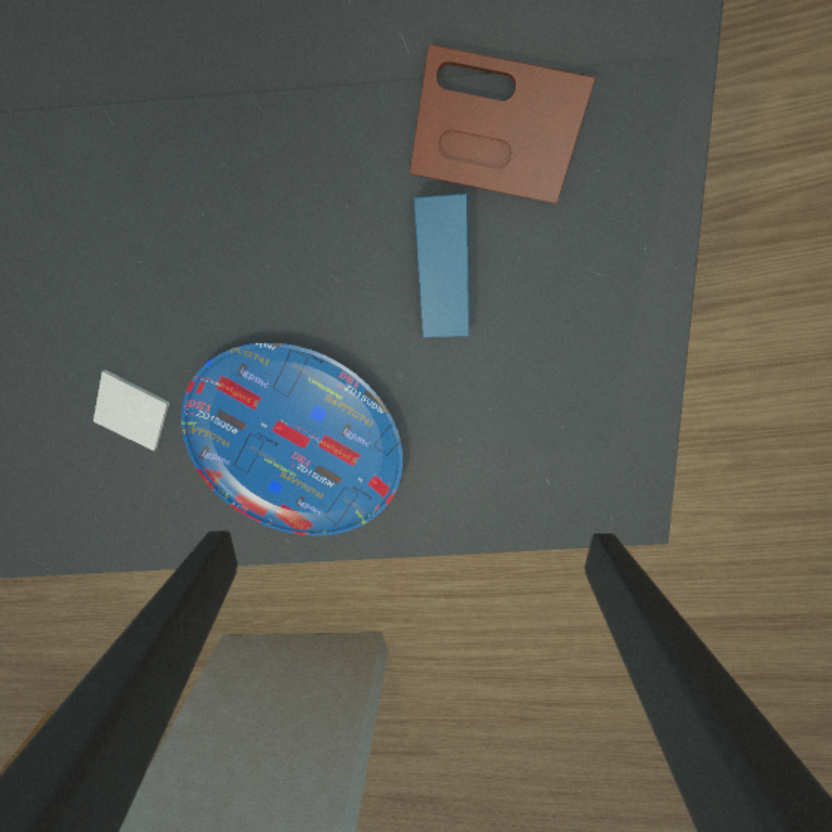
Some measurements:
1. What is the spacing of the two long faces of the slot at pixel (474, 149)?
~1.9 cm
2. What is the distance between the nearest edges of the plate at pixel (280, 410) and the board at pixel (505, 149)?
~17.2 cm
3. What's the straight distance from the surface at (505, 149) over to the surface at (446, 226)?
~7.0 cm
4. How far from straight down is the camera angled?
~29 deg
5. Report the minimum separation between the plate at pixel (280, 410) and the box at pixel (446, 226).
~7.5 cm
